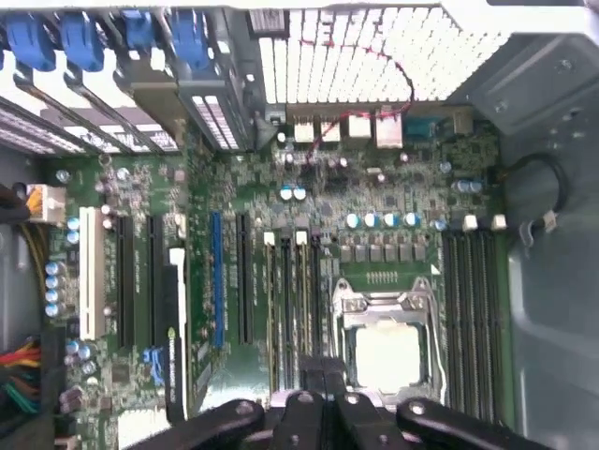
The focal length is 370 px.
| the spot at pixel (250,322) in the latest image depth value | 25 centimeters. |
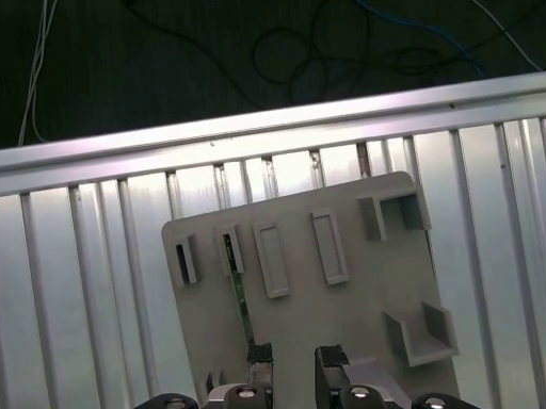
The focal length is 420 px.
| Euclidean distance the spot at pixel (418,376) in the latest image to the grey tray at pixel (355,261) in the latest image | 11 centimeters. |
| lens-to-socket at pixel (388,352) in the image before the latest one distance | 25 centimeters. |
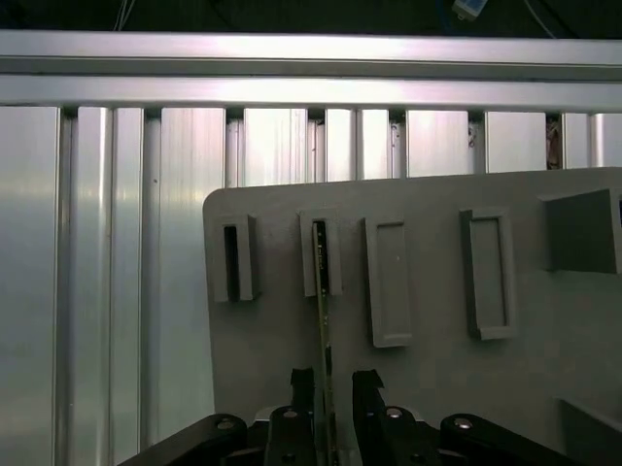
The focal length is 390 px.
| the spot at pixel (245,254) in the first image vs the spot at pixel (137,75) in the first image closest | The spot at pixel (137,75) in the first image. |
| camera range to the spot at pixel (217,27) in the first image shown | 14 centimeters. |
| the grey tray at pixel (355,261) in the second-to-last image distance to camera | 34 centimeters. |
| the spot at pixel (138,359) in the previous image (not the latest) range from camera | 34 centimeters. |
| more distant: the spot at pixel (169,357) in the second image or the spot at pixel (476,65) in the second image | The spot at pixel (476,65) in the second image. |
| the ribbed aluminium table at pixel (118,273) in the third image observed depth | 18 centimeters. |
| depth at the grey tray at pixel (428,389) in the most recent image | 18 centimeters. |
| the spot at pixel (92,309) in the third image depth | 18 centimeters. |
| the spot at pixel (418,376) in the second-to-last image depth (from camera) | 34 centimeters. |
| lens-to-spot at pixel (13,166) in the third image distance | 18 centimeters. |
